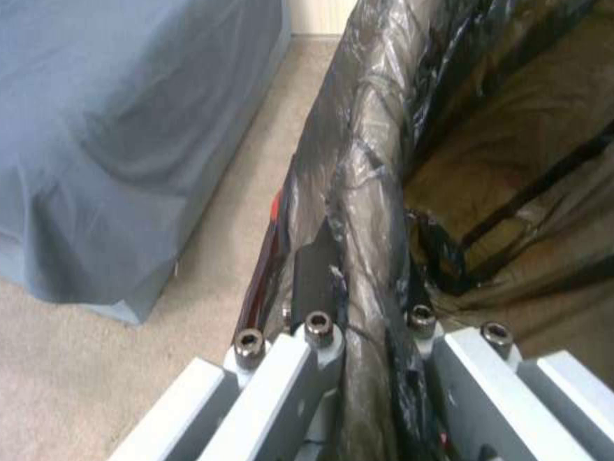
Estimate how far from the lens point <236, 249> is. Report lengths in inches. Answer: The image puts point <236, 249> at a depth of 25.3 inches.
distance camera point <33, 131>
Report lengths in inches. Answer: In this image, the depth of point <33, 131> is roughly 14.7 inches.
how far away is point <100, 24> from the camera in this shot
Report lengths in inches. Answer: From the lens, point <100, 24> is about 20.2 inches away.
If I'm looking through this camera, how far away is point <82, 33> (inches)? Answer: In this image, the depth of point <82, 33> is roughly 19.8 inches.
